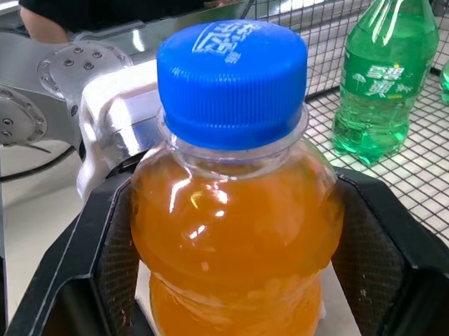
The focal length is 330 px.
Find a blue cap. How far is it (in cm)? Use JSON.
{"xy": [230, 73], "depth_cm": 5.6}
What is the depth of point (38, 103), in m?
0.186
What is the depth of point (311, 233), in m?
0.073
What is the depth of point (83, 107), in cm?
12.8
